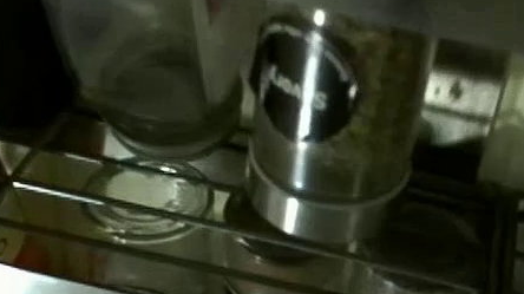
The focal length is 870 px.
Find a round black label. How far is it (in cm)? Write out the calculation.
Pixel: (305, 85)
Opposite edges: (250, 71), (355, 97)
Size in pixels = sqrt((355 - 250)**2 + (97 - 71)**2) = 108 px
Actual size ~ 2.6 cm
Depth = focal length * actual size / size in pixels = 870 * 2.6 / 108 = 20.9 cm
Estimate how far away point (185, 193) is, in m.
0.29
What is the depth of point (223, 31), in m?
0.22
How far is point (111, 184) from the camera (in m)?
0.28
